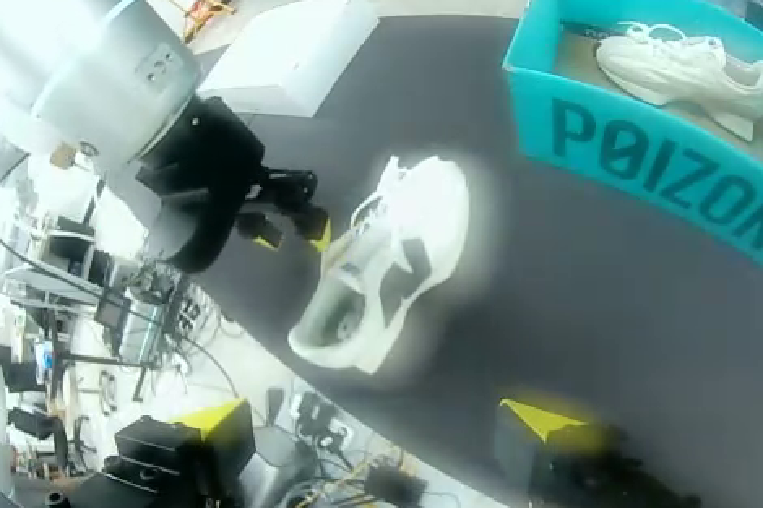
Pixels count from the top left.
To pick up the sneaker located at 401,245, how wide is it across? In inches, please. About 4.5 in.
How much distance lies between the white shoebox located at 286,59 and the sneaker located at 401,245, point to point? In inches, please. About 18.3 in apart.
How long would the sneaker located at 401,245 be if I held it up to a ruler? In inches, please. around 11.1 in
